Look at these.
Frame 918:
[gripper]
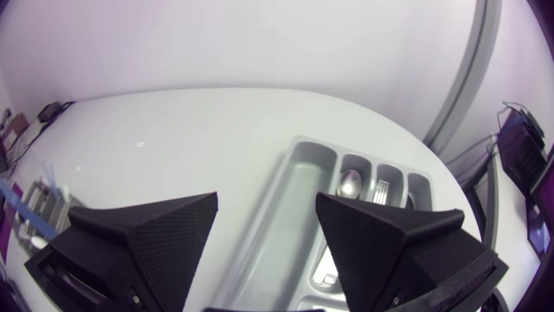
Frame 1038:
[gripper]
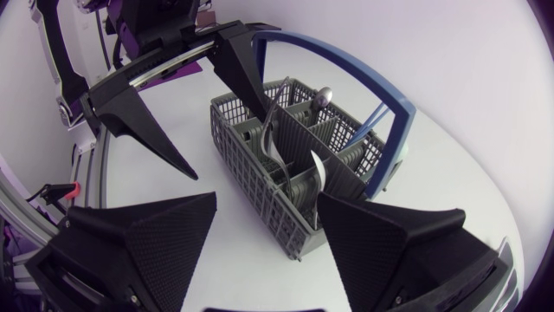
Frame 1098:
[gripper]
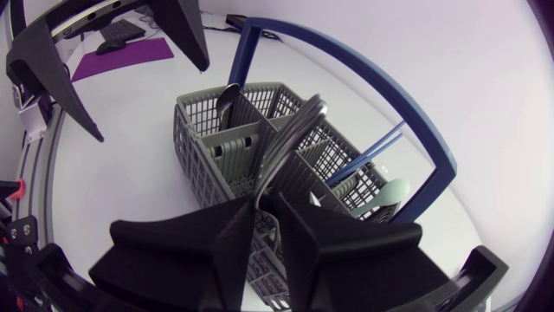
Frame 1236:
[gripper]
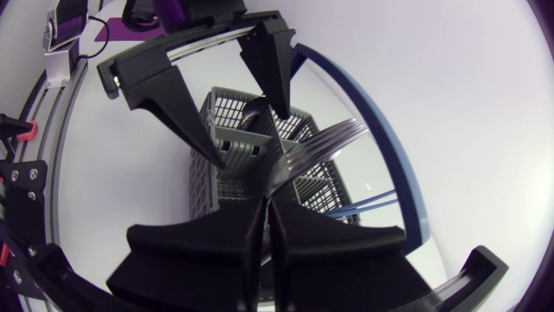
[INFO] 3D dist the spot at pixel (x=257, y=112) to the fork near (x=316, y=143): 17.4 cm
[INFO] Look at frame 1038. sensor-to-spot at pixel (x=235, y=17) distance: 145.0 cm
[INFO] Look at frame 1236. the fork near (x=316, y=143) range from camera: 8.9 cm
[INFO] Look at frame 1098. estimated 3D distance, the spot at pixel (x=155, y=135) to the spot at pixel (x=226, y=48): 48.5 cm
